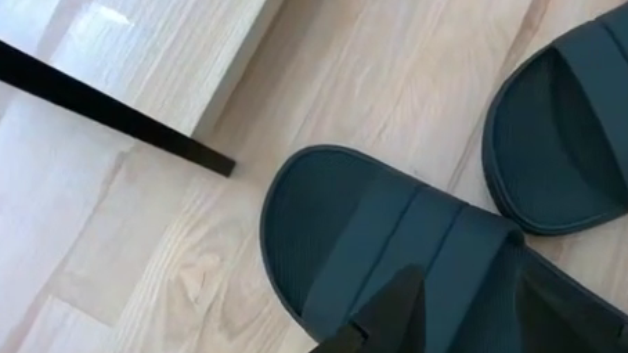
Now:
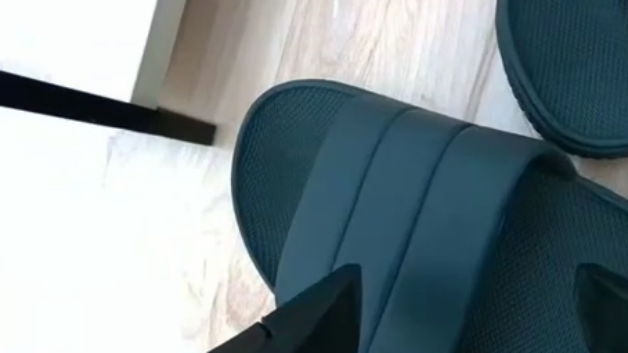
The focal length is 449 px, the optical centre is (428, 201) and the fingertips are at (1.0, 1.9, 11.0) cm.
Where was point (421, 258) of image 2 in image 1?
[431, 297]
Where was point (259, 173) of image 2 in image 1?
[288, 215]
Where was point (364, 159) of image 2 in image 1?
[393, 221]
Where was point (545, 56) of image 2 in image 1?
[512, 164]
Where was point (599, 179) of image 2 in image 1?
[537, 249]
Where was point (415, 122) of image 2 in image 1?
[430, 198]
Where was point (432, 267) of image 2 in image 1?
[437, 304]
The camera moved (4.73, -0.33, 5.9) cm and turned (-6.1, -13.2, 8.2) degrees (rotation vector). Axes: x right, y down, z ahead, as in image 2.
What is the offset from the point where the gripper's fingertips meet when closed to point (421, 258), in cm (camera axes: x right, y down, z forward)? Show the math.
Same point in image 1: (431, 297)
Lens distortion: small
Corrected for the turn = (431, 297) rotated by (6.1, 13.2, -8.2) degrees = (546, 241)
Shift in x = 546 - 421 = 125 px
Pixels from centre = 546 - 428 = 118 px
Depth = (focal length · move right - pixels from centre · move ahead) / shift = (449 · 4.73 - 118 · 5.9) / 125 = (2123.77 - 696.2) / 125 = 1427.57 / 125 = 11.4 cm
Right of the camera = (x - centre x) · depth / focal length = (421 - 428) · 11.4 / 449 = -0.2 cm
Down from the camera = (y - centre y) · depth / focal length = (258 - 201) · 11.4 / 449 = 1.4 cm
From the fingertips = (right, down, depth) - fingertips = (-0.2, 1.4, 11.4) - (1.0, 1.9, 11.0) = (-1.2, -0.5, 0.4) cm
Would closing now pinch that exact spot? maybe
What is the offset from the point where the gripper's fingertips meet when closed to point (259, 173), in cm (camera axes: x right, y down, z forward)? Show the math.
Same point in image 1: (288, 215)
Lens distortion: small
Corrected for the turn = (288, 215) rotated by (6.1, 13.2, -8.2) degrees = (395, 179)
Shift in x = 395 - 259 = 136 px
Pixels from centre = 395 - 428 = -33 px
Depth = (focal length · move right - pixels from centre · move ahead) / shift = (449 · 4.73 - (-33) · 5.9) / 136 = (2123.77 - (-194.7)) / 136 = 2318.47 / 136 = 17.0 cm
Right of the camera = (x - centre x) · depth / focal length = (259 - 428) · 17.0 / 449 = -6.4 cm
Down from the camera = (y - centre y) · depth / focal length = (173 - 201) · 17.0 / 449 = -1.1 cm
From the fingertips = (right, down, depth) - fingertips = (-6.4, -1.1, 17.0) - (1.0, 1.9, 11.0) = (-7.4, -3.0, 6.0) cm
Would closing now pinch that exact spot? no
